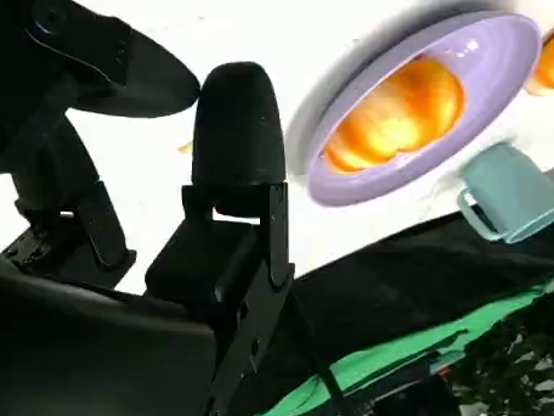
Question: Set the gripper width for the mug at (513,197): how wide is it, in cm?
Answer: 9.3cm.

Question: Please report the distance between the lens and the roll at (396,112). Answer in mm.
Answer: 306mm.

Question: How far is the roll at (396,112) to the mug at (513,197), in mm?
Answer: 287mm.

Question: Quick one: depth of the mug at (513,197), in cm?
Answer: 50.8cm.

